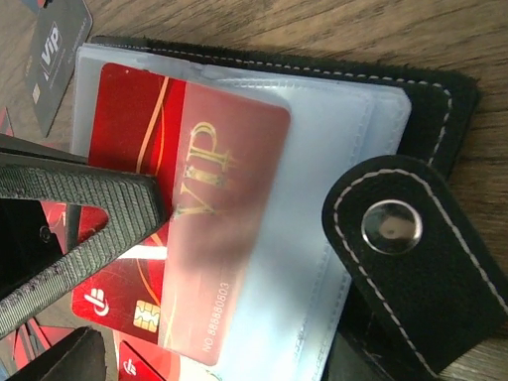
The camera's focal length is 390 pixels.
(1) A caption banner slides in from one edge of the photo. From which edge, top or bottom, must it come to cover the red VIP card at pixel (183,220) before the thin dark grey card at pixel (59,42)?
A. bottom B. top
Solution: A
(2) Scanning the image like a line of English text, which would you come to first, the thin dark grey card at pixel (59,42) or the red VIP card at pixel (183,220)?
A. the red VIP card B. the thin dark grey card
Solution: B
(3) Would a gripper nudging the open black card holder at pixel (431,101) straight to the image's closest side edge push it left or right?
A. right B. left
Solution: A
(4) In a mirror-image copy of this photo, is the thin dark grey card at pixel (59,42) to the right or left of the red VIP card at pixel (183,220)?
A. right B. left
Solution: A
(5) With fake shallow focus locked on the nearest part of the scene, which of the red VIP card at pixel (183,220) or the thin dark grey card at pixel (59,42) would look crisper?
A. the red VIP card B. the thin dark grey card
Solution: A
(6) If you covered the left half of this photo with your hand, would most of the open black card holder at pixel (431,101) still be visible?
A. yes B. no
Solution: A
